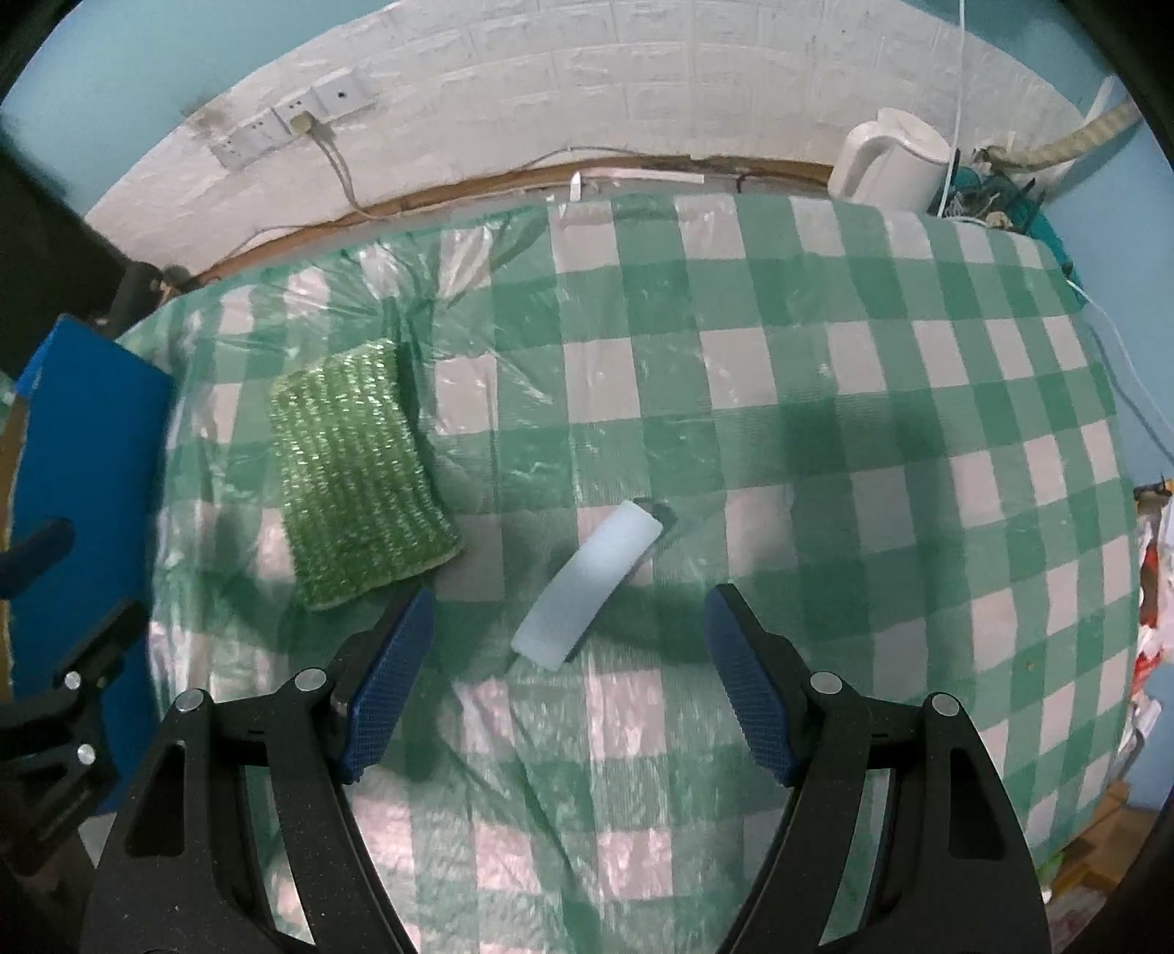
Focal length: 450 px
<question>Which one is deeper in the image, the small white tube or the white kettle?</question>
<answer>The white kettle</answer>
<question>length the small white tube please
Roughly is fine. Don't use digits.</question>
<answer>Seven centimetres</answer>
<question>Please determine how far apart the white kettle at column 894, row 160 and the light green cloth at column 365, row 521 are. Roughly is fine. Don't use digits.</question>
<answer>Sixty-nine centimetres</answer>
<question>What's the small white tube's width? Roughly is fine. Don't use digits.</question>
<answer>Two centimetres</answer>
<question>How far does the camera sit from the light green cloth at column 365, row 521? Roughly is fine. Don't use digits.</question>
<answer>Seventeen centimetres</answer>
